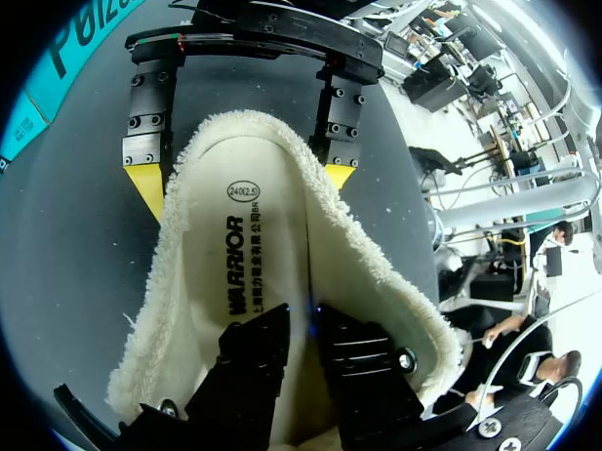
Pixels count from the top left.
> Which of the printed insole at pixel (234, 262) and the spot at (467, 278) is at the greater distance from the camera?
the spot at (467, 278)
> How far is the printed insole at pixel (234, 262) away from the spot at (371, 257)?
around 6.5 cm
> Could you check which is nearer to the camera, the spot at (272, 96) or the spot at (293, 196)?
the spot at (293, 196)
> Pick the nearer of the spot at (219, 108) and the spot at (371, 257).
the spot at (371, 257)
